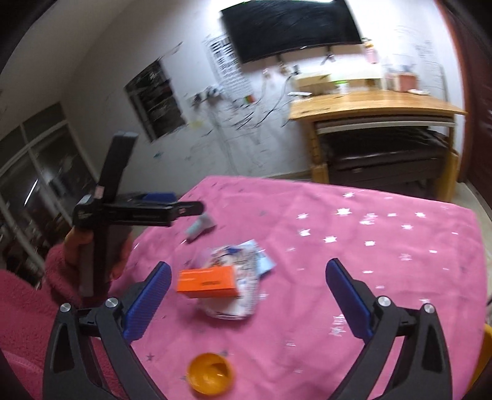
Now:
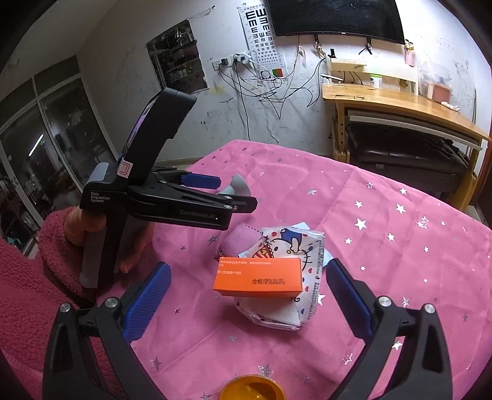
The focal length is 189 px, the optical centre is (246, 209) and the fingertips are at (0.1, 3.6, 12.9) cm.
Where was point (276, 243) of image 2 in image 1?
[226, 257]
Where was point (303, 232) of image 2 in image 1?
[244, 246]
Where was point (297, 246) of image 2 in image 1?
[241, 257]
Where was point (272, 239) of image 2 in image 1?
[221, 255]
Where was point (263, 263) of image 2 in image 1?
[209, 271]
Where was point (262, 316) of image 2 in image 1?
[218, 311]
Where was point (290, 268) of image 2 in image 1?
[225, 273]
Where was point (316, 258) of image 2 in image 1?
[253, 264]
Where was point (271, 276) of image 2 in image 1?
[213, 279]
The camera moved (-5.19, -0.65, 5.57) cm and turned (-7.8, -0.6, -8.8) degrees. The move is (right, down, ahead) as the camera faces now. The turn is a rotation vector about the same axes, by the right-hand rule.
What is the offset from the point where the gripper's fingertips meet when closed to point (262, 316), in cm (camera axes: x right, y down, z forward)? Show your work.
Match in image 1: (218, 311)
Lens distortion: too large to triangulate
Depth by eye ≈ 12.2 cm
Right of the camera ≈ 1.2 cm
Down from the camera ≈ 7.8 cm
Offset = (right, down, depth) - fingertips = (1.2, 7.8, 12.2) - (0.1, 3.6, 12.9) = (1.1, 4.2, -0.7) cm
Between the fingers? no
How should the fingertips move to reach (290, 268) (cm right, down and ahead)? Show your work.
Match in image 1: (225, 273)
Lens distortion: small
Corrected for the turn = (225, 273) rotated by (7.8, 0.6, 8.8) degrees = (220, 242)
Shift in x = 220 - 290 = -70 px
Pixels from centre = 220 - 246 = -26 px
Depth = (focal length · move right - pixels from centre · move ahead) / shift = (189 · (-5.19) - (-26) · 5.57) / (-70) = (-980.91 - (-144.82)) / (-70) = -836.09 / (-70) = 11.9 cm
Right of the camera ≈ 2.9 cm
Down from the camera ≈ 3.9 cm
Offset = (right, down, depth) - fingertips = (2.9, 3.9, 11.9) - (0.1, 3.6, 12.9) = (2.8, 0.3, -1.0) cm
Between the fingers? maybe
